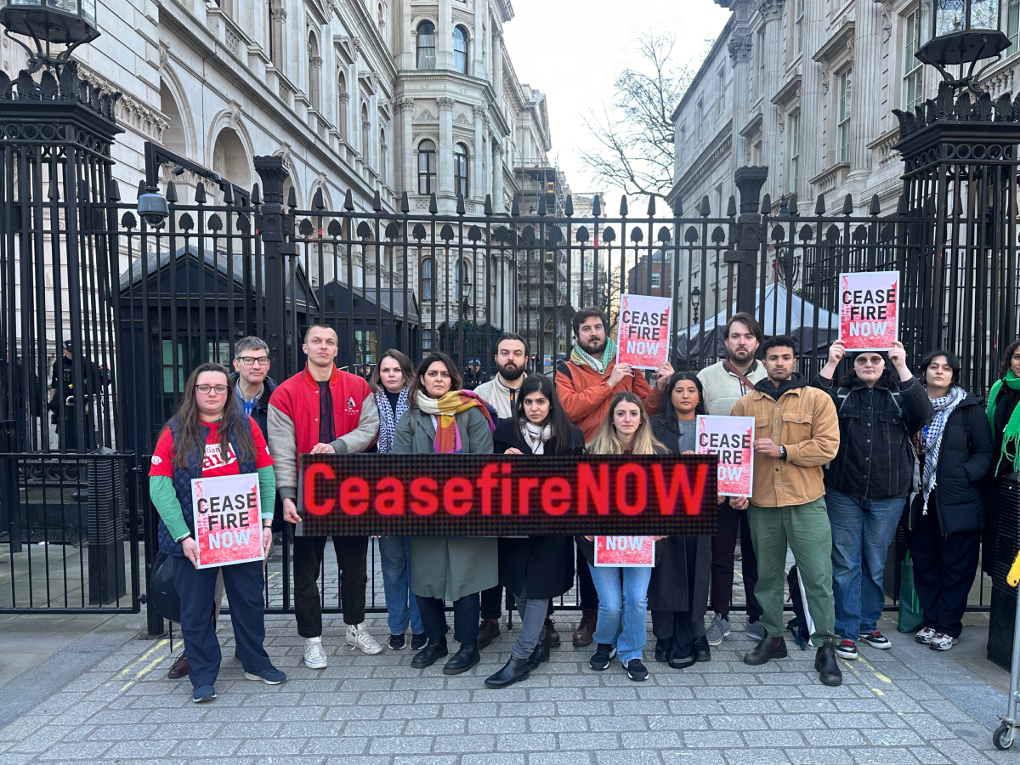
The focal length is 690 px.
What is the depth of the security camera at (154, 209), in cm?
535.9
